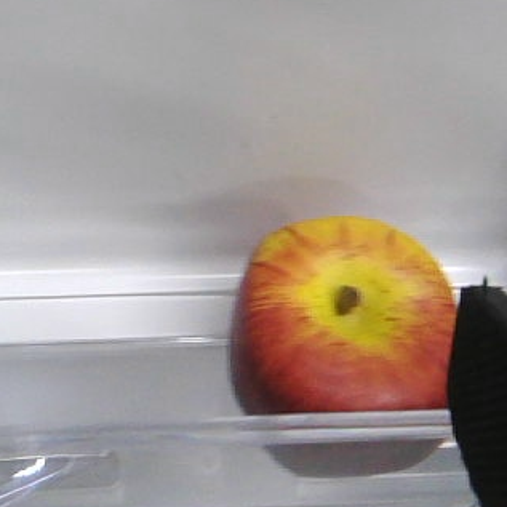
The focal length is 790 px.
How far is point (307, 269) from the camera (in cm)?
22.9
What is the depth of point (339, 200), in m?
0.27
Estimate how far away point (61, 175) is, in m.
0.25
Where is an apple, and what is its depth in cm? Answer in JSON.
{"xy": [343, 320], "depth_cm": 22.0}
